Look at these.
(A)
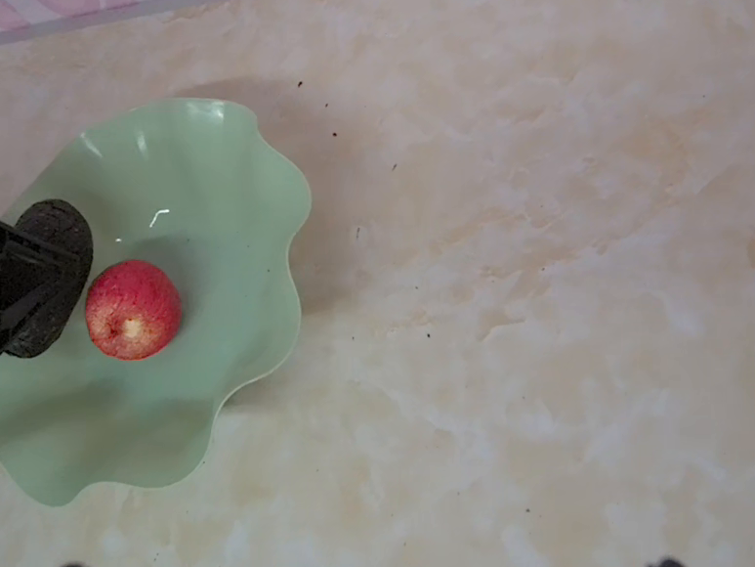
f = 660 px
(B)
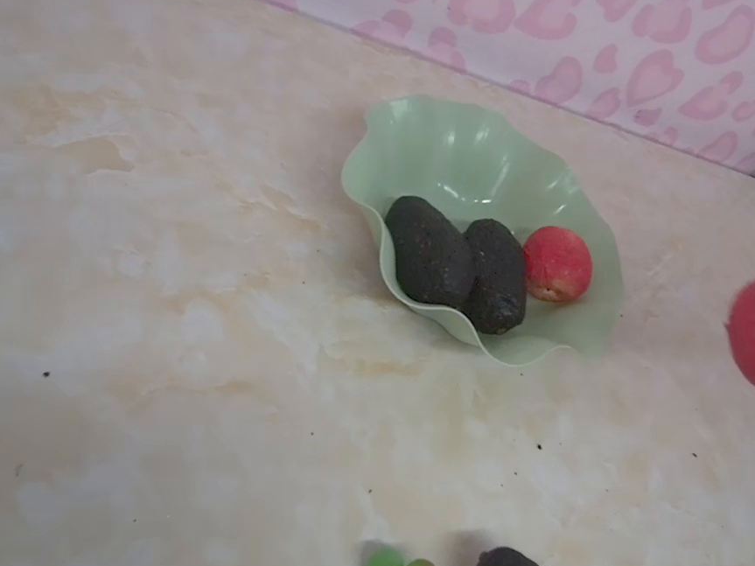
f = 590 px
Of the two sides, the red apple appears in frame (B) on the right.
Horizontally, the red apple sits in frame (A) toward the left.
